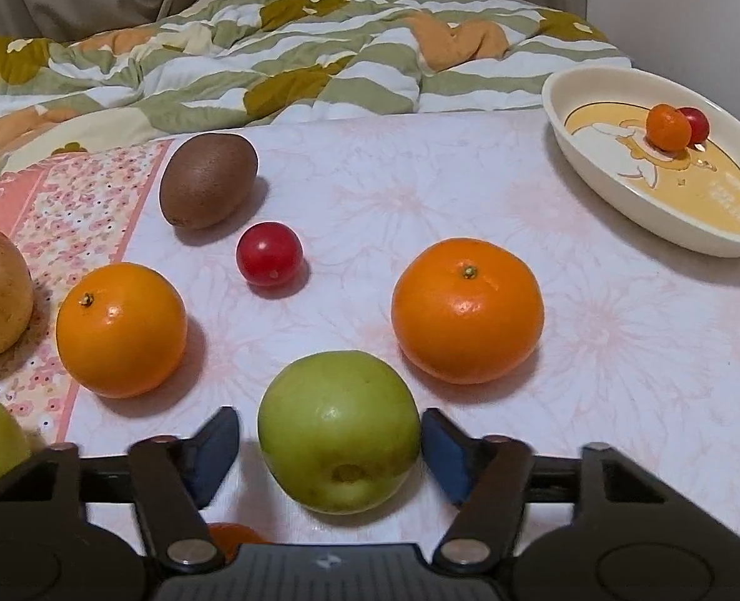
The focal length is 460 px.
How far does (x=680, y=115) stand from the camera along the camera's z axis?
0.858ft

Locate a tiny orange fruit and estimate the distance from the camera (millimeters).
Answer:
(667,128), 264 millimeters

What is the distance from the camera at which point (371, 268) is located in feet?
0.738

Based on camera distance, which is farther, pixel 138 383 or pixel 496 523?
pixel 138 383

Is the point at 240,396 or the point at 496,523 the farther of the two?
the point at 240,396

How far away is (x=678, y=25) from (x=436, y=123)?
0.926 metres

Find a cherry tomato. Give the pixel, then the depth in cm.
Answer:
(270, 252), 20.5 cm

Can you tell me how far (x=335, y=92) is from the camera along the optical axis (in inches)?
23.49

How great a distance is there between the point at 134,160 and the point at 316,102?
1.130 ft

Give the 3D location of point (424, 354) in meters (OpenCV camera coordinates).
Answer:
(0.020, 0.019, 0.167)

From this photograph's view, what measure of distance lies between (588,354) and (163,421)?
0.610 feet

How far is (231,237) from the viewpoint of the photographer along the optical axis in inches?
9.54

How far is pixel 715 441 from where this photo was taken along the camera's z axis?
0.159 meters

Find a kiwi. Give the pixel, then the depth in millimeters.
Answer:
(209, 182), 227 millimeters

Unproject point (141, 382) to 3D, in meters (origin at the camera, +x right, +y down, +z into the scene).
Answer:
(-0.090, 0.033, 0.167)

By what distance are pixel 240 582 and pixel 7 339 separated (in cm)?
21.9

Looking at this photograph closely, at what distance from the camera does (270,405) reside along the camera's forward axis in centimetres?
12.4

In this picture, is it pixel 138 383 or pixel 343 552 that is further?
pixel 138 383

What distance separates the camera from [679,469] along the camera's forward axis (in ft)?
0.505

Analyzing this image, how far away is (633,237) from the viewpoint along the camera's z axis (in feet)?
0.766
